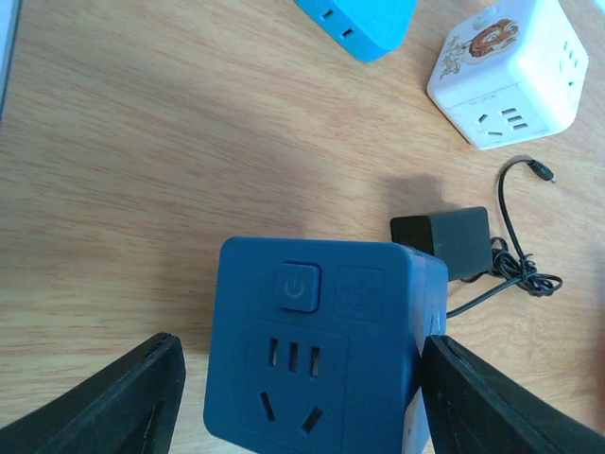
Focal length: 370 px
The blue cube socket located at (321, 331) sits 3 inches from the camera.
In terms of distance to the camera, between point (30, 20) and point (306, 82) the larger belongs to point (306, 82).
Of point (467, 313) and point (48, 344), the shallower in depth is point (48, 344).
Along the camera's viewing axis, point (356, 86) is 7 inches out.
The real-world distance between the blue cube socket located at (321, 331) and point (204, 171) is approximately 3 inches.
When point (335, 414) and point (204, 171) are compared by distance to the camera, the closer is point (335, 414).
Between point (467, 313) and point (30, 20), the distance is 10 inches.
